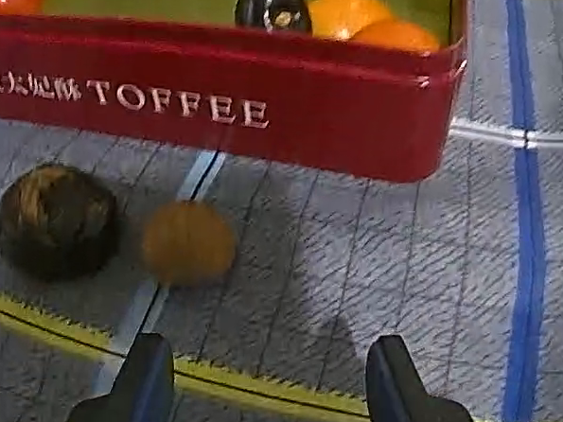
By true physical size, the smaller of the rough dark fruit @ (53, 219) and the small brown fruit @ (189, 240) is the small brown fruit.
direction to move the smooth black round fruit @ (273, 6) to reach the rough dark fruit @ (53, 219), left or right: left
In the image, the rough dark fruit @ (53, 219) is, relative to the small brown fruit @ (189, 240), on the left.
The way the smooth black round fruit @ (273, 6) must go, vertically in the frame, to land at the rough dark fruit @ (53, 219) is down.
